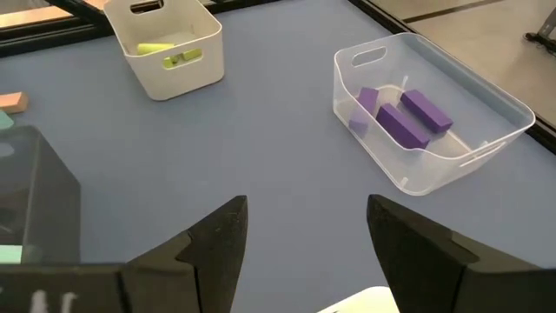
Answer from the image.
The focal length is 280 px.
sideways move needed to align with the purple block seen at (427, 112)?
Right: 18.7 centimeters

